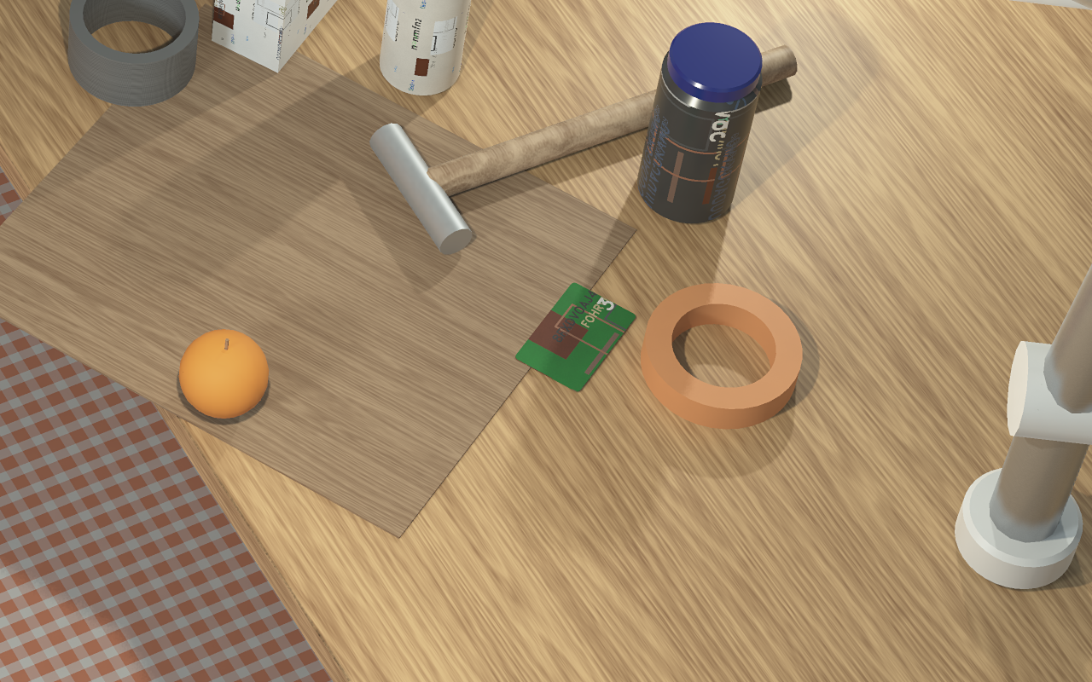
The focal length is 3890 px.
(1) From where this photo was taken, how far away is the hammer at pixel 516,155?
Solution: I'd say 2.88 m.
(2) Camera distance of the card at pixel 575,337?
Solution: I'd estimate 2.81 m.
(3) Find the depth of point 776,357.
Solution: That's 2.79 m.
